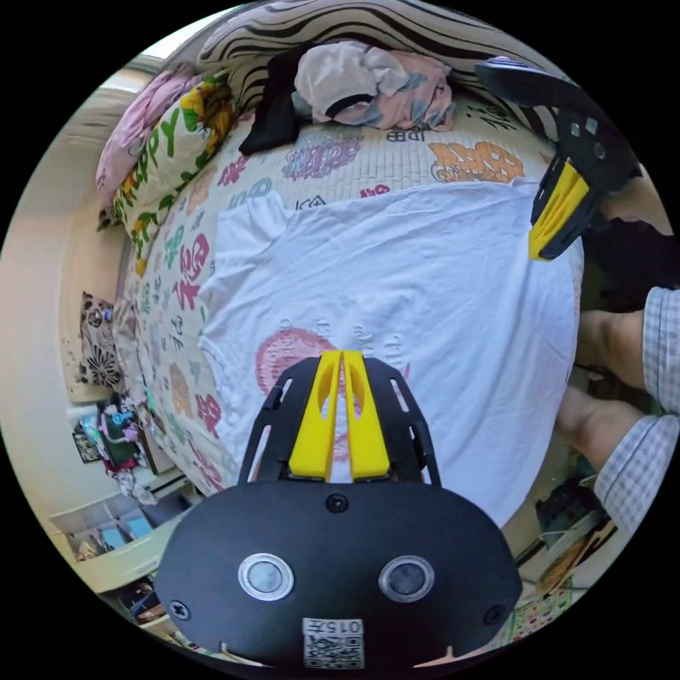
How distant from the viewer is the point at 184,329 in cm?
44.6

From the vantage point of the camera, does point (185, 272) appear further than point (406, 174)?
Yes

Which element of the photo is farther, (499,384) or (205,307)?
(205,307)

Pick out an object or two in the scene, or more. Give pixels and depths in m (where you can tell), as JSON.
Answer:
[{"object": "white cotton t-shirt", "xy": [425, 283], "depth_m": 0.233}, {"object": "quilted bed cover", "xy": [368, 159]}, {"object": "striped pillow", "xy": [333, 25]}]

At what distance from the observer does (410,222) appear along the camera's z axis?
229mm

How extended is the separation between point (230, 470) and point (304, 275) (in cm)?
54.1

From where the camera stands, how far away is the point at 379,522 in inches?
1.59

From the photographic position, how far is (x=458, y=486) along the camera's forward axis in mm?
240

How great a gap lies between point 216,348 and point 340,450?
0.325m

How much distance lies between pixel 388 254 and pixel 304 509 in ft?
0.891

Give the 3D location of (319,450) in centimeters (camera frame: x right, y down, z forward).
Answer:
(-0.8, 3.7, 6.6)

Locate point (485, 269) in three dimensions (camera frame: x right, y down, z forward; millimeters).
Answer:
(181, -100, 204)

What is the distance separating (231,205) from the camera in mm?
346

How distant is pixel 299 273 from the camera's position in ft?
0.950

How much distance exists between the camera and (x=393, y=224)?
23.7 cm

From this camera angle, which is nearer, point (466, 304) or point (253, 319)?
point (466, 304)

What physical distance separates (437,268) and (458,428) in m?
0.216

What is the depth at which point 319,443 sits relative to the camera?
0.069 meters
